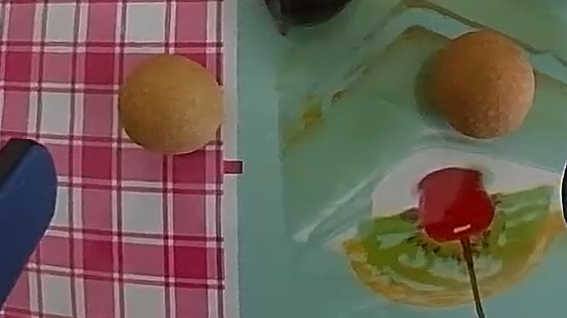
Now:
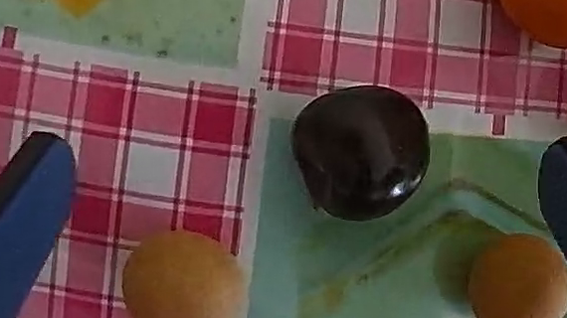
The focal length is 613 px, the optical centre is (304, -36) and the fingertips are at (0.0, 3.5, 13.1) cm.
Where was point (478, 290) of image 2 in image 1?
[446, 94]
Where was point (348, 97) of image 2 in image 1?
out of view
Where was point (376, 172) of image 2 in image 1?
out of view
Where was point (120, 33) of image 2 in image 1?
out of view
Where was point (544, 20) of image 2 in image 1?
out of view
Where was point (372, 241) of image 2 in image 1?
[341, 60]
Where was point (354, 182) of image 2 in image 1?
out of view
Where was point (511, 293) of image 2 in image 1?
[473, 88]
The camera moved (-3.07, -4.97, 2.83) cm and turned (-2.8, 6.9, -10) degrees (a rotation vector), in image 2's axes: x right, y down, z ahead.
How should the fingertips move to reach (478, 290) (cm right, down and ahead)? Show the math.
Same point in image 1: (446, 94)
Lens distortion: too large to triangulate
Estimated depth ≈ 12.5 cm
Right of the camera ≈ 4.1 cm
Down from the camera ≈ 7.7 cm
Offset = (right, down, depth) - fingertips = (4.1, 7.7, 12.5) - (0.0, 3.5, 13.1) = (4.1, 4.2, -0.6) cm
Is that point where the fingertips would close? no
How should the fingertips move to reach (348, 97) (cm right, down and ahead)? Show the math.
Same point in image 1: out of view, so can't triangulate
Estimated depth ≈ 12.7 cm
Right of the camera = (x - centre x) · depth / focal length = (348 - 304) · 12.7 / 613 = 0.9 cm
Down from the camera = (y - centre y) · depth / focal length = (97 - (-36)) · 12.7 / 613 = 2.8 cm
Offset = (right, down, depth) - fingertips = (0.9, 2.8, 12.7) - (0.0, 3.5, 13.1) = (0.9, -0.7, -0.4) cm
Is that point where the fingertips would close? yes
